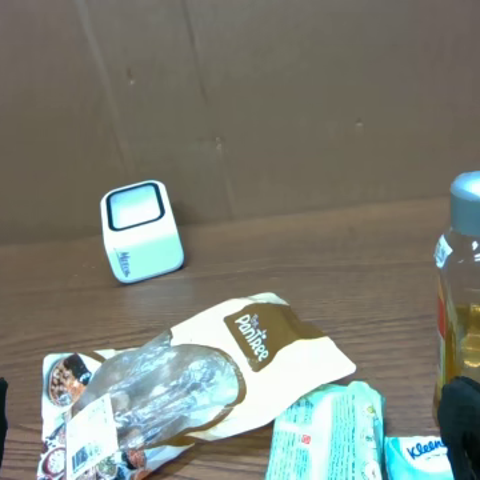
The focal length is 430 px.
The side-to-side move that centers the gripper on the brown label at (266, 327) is 25 mm to the right.
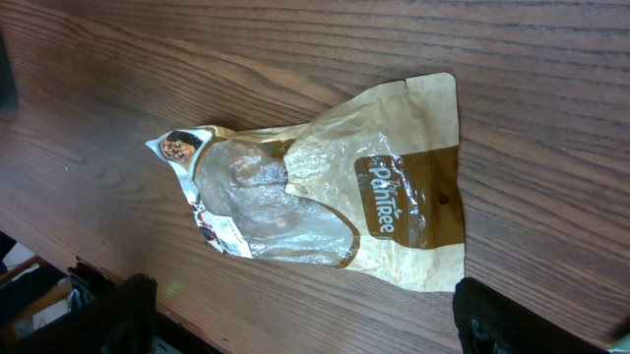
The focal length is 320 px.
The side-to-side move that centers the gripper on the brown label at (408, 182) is 59 mm to the right.
